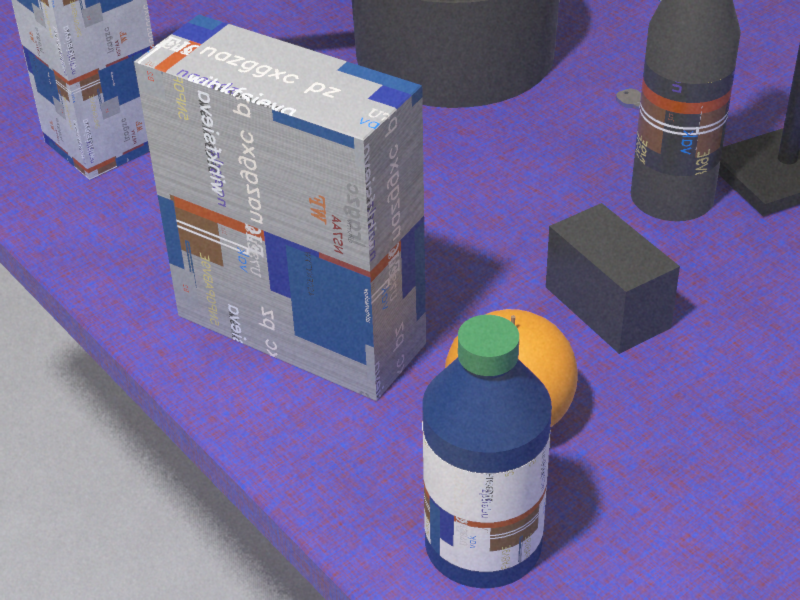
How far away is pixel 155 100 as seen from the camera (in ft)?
2.66

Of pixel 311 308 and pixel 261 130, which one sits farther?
pixel 311 308

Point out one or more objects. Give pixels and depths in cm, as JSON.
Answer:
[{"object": "bottle", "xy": [485, 459], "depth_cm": 69.3}, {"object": "box", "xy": [290, 199], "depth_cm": 79.9}]

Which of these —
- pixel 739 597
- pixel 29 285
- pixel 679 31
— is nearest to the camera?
pixel 739 597

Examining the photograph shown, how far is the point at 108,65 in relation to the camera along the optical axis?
1005 millimetres

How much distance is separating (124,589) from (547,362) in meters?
1.08

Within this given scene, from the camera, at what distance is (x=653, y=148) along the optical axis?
96.4 cm

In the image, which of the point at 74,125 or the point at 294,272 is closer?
the point at 294,272

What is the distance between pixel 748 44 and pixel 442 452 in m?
0.61

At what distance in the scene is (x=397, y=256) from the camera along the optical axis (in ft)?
2.70

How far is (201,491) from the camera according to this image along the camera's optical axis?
6.089ft

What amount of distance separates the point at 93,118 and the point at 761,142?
1.611 ft

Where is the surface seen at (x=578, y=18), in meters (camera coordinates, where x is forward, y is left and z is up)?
(1.204, -0.153, 0.242)

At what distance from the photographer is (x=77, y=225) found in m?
1.01

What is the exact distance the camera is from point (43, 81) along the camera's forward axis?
3.371 ft

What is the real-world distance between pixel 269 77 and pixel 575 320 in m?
0.27

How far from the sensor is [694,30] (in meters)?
0.90

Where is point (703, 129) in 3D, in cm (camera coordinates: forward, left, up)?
(94.4, -20.4, 11.5)
